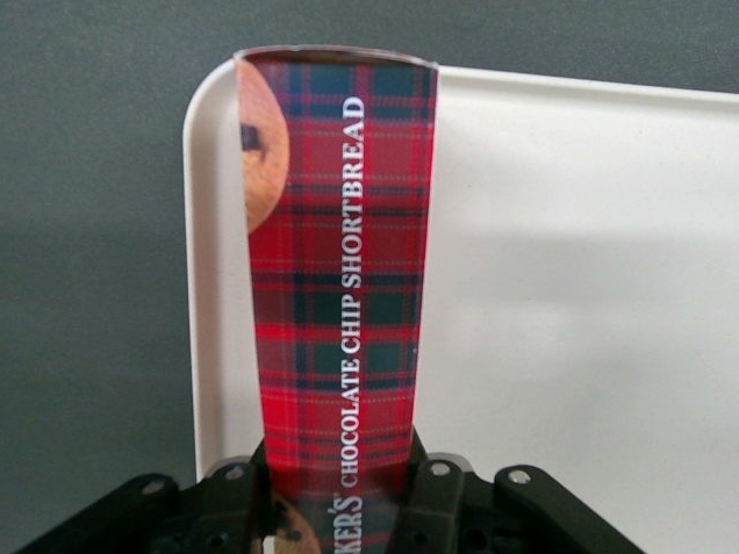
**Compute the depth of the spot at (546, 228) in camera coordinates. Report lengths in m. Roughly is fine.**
approximately 0.19 m

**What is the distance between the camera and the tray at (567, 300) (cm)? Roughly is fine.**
approximately 20 cm

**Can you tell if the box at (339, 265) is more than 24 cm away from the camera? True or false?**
false

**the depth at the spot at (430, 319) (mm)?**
approximately 199 mm

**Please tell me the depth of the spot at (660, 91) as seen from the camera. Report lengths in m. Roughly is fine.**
approximately 0.18 m

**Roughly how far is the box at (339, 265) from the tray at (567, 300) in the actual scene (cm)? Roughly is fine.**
approximately 13 cm

